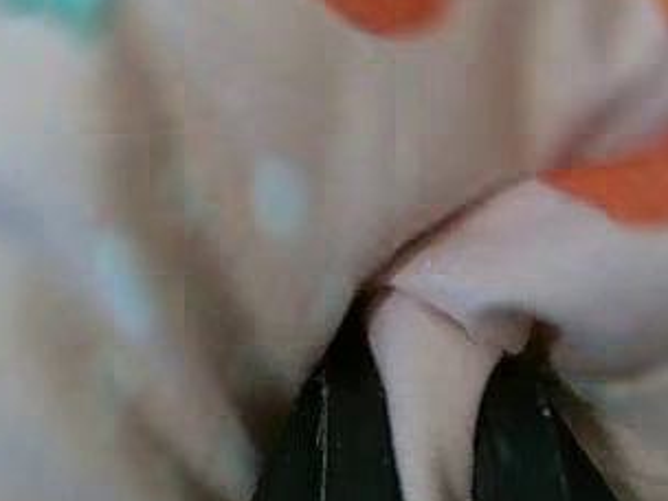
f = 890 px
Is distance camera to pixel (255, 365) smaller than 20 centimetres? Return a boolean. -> True
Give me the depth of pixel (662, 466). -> 8.5 centimetres.
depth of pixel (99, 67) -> 7.7 centimetres.
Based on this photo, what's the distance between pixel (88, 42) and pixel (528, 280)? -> 4.4 centimetres.
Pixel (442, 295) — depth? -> 8.3 centimetres.
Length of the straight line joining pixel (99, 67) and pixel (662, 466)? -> 6.4 centimetres.
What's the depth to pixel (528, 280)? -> 8.0 centimetres.
